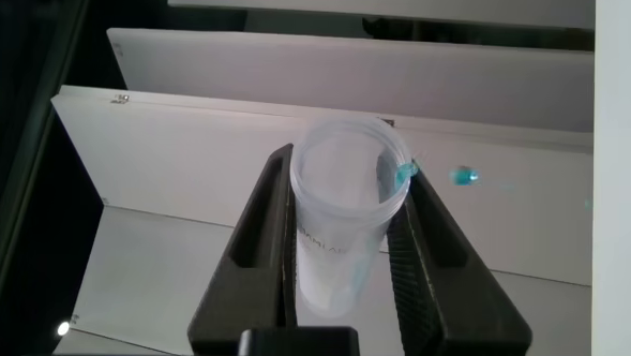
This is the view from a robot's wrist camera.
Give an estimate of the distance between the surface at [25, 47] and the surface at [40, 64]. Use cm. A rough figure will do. 15 centimeters
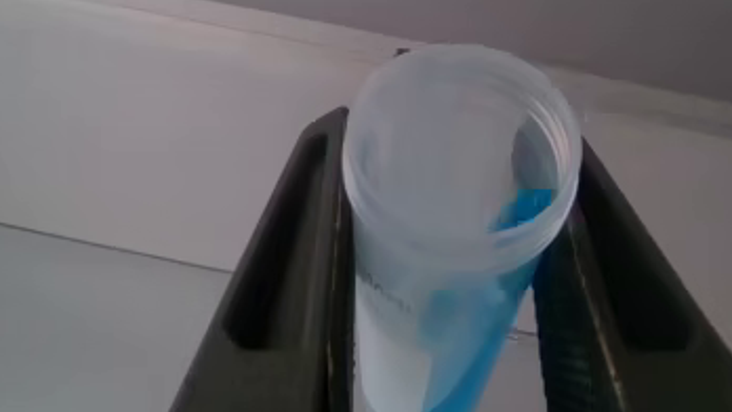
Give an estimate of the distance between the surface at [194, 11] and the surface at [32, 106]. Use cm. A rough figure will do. 27 centimeters
